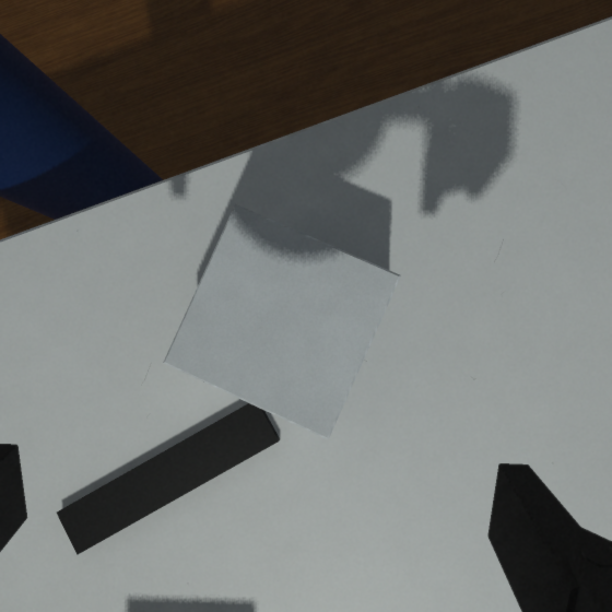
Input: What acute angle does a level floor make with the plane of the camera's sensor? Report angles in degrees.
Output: 5
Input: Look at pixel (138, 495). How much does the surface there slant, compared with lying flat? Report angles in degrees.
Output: 0
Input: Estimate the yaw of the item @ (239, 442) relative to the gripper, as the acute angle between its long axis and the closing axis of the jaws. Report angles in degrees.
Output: 32
